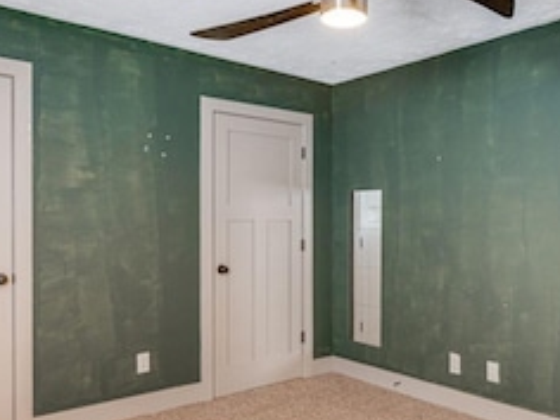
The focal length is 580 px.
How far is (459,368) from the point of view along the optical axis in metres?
3.80

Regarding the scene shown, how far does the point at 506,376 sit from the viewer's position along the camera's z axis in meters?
3.50

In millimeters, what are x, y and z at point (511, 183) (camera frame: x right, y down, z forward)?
(1458, -156, 3525)

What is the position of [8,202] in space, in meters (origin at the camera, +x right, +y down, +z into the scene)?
(-1.47, -0.03, 3.39)

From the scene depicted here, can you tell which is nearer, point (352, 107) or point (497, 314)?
point (497, 314)

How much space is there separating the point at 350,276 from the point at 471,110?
1656 mm

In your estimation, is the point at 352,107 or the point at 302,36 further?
the point at 352,107

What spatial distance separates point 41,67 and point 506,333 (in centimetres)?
319

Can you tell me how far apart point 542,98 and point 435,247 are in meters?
1.22

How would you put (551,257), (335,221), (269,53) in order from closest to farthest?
(551,257)
(269,53)
(335,221)

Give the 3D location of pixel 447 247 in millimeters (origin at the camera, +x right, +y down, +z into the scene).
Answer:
(1177, 269, 3931)

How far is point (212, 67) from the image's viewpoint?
4.21 m

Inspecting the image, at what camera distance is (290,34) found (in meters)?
3.64

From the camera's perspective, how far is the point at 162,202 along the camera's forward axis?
13.0 feet

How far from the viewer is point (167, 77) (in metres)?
4.00

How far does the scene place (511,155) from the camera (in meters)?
3.54

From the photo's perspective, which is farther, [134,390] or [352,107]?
[352,107]

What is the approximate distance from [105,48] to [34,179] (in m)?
0.92

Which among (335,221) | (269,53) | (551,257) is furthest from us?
(335,221)

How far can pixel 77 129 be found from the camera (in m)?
3.64

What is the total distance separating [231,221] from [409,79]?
5.46 ft

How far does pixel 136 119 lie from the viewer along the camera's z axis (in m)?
3.86

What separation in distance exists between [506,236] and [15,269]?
2897 mm
